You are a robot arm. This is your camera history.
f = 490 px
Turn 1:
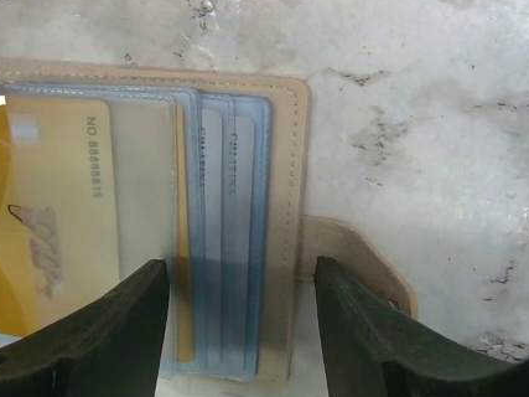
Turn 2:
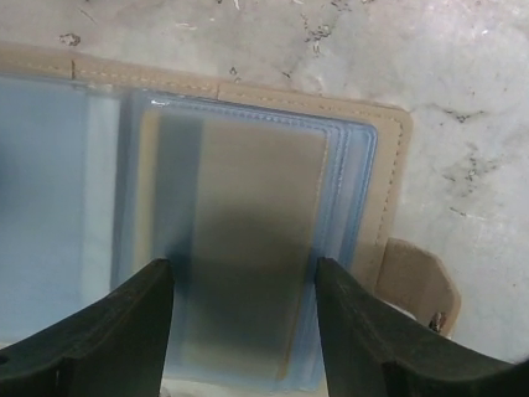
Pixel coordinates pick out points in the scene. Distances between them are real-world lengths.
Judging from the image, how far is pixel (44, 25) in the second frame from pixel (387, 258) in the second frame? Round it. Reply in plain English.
It's about 13 cm.
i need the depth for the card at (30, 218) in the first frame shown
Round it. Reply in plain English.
Looks like 15 cm.
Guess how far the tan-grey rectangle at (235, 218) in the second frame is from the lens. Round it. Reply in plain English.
The depth is 15 cm.
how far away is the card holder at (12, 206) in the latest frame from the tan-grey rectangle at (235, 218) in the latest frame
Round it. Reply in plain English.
About 7 cm.
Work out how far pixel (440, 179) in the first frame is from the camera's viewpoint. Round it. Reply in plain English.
Its depth is about 14 cm.
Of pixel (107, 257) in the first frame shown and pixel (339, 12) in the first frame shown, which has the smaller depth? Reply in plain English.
Closer: pixel (339, 12) in the first frame shown
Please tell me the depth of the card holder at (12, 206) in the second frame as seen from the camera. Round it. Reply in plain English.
I'd say 16 cm.
